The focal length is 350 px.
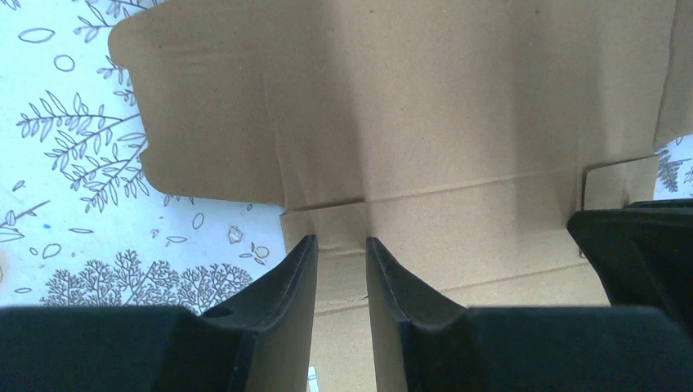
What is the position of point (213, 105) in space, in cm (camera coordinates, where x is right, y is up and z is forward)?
(-5.1, 3.6, 13.3)

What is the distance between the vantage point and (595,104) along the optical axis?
15.2cm

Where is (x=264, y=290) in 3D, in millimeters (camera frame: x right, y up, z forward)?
(-21, -23, 89)

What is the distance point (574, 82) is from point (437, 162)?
67 mm

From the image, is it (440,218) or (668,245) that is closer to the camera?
(668,245)

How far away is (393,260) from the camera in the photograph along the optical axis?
0.377 feet

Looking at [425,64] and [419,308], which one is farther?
[425,64]

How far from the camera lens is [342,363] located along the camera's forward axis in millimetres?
171

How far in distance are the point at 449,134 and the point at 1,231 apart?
184mm

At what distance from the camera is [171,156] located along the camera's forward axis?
0.14 meters

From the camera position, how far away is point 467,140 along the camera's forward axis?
150 millimetres

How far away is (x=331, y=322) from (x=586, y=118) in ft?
0.48

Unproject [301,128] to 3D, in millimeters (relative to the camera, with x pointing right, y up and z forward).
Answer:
(-18, 28, 140)

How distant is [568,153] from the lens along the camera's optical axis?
6.17 inches

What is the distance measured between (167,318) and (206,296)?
0.441ft

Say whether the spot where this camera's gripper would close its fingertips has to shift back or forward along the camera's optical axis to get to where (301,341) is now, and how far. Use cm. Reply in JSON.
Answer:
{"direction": "back", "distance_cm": 5.3}

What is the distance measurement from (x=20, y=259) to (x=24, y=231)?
13mm

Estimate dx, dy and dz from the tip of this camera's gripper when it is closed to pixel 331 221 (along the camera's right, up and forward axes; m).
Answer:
(-0.005, 0.009, 0.002)

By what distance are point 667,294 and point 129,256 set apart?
201 millimetres

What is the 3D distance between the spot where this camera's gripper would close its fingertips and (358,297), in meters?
0.03

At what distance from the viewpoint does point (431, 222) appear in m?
0.16

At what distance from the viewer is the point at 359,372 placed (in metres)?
0.17

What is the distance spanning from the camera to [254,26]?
0.13 metres

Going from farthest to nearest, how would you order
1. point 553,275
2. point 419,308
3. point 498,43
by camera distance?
1. point 553,275
2. point 498,43
3. point 419,308

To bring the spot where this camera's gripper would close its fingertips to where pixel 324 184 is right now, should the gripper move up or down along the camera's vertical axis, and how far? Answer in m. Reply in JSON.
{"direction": "up", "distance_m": 0.025}

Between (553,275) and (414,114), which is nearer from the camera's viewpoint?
(414,114)

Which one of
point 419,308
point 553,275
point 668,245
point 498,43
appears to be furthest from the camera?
point 553,275
